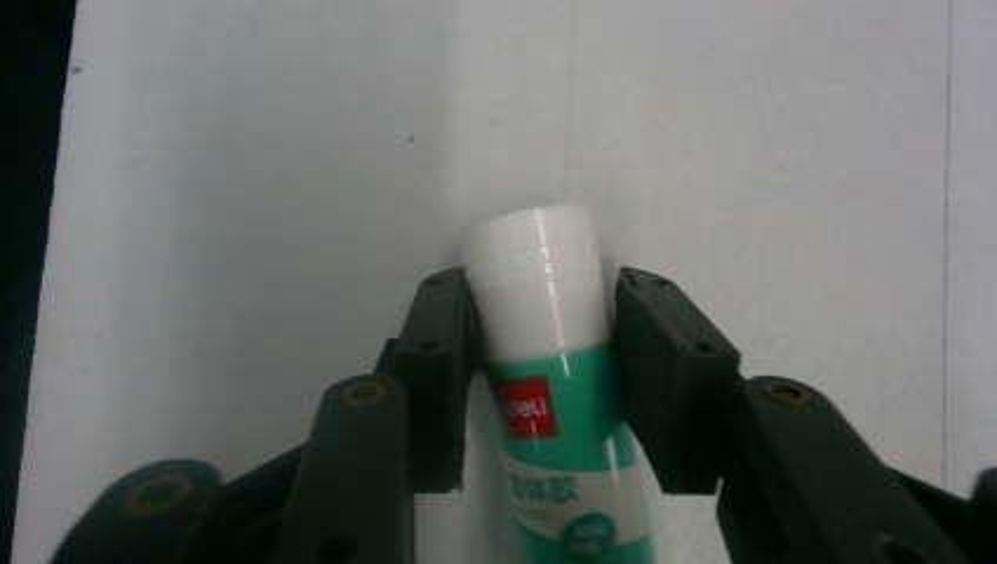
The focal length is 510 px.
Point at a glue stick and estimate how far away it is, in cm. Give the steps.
Pixel: (530, 252)
Endpoints: (496, 403), (613, 381)
Apparent size = sqrt((613 - 496)^2 + (403 - 381)^2) = 119 px
Actual size ≈ 2.0 cm
Distance from the camera = focal length * actual size / apparent size = 510 * 2.0 / 119 = 8.6 cm
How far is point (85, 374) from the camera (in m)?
0.11
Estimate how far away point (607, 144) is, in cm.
11.5
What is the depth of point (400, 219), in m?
0.11
